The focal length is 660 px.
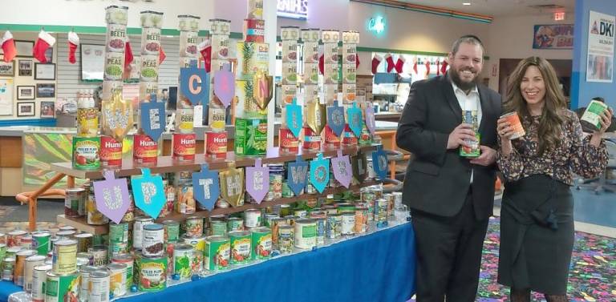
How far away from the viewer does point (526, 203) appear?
11.5 ft

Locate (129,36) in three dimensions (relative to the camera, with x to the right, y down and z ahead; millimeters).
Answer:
(-2711, -1742, 10031)

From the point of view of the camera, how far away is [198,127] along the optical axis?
759 centimetres

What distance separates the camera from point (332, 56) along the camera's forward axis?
3904mm

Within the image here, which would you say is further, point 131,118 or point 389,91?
point 389,91

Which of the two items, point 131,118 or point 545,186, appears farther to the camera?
point 545,186

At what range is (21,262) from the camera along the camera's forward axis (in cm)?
263

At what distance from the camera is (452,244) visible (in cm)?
370

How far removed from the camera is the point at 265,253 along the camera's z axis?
3152 millimetres

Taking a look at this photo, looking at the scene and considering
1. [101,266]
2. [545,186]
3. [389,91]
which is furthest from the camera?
[389,91]

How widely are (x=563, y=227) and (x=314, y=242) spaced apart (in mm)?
1312

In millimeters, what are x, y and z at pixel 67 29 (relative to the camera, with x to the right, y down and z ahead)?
(-3305, -1678, 9086)

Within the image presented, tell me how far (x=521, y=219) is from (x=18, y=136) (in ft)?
22.9

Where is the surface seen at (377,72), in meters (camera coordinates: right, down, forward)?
(1.65, -1.87, 15.71)

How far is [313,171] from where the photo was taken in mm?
3664

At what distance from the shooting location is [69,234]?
113 inches

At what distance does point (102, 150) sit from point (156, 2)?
6.89 metres

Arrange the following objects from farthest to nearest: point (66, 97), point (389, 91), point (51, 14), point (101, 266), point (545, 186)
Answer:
point (389, 91)
point (66, 97)
point (51, 14)
point (545, 186)
point (101, 266)

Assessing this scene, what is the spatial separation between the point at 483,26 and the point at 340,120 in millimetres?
16059

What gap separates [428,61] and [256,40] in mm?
14220

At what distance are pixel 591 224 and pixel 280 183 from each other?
239 inches

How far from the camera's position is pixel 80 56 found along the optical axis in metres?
10.9

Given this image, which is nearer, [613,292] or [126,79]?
[126,79]
